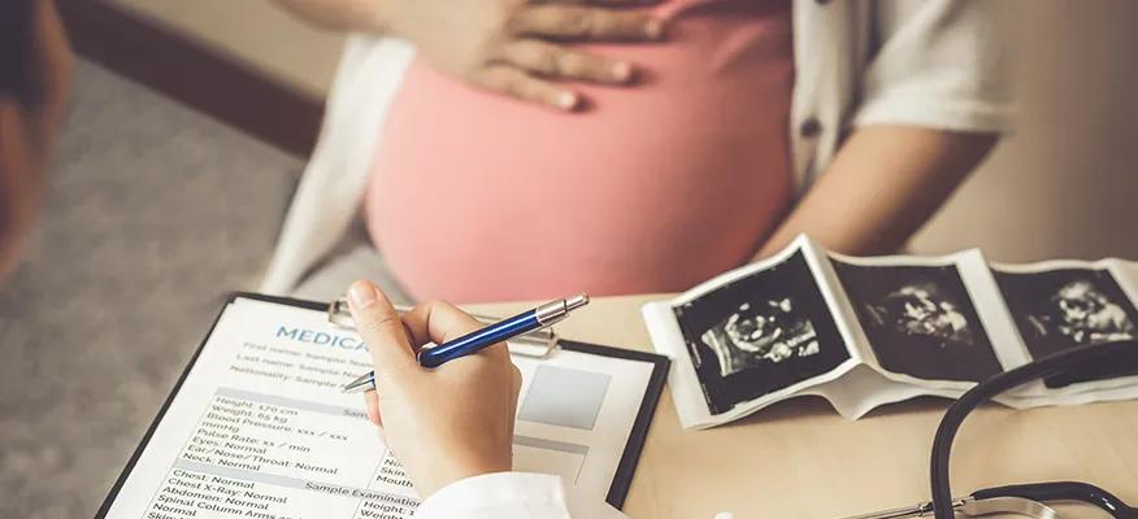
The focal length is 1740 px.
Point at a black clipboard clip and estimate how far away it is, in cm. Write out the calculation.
Pixel: (517, 345)
Edges: (328, 309), (556, 345)
Size in the image = √((556 - 328)² + (345 - 309)²) = 231 px
Physical size ≈ 12.3 cm
Distance = focal length · physical size / size in the image = 1740 · 12.3 / 231 = 92.6 cm
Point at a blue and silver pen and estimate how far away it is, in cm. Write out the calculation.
Pixel: (486, 337)
Edges: (343, 389), (587, 299)
Size in the image = √((587 - 343)² + (389 - 299)²) = 260 px
Physical size ≈ 12.7 cm
Distance = focal length · physical size / size in the image = 1740 · 12.7 / 260 = 85.0 cm
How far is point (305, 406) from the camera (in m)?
0.89
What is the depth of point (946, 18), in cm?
109.3
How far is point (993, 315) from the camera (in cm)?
93.8
